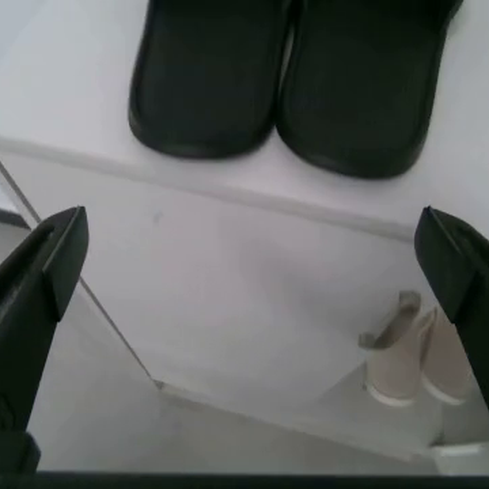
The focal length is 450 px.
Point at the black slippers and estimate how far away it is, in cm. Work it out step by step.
Location: (205, 75)
Opposite edges: (132, 88), (435, 88)
Size in pixels = 435 - 132 = 303 px
Physical size ≈ 16.4 cm
Depth = focal length × physical size / size in pixels = 450 × 16.4 / 303 = 24.4 cm
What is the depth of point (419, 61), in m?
0.24
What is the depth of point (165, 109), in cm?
23.9
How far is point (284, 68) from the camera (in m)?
0.25
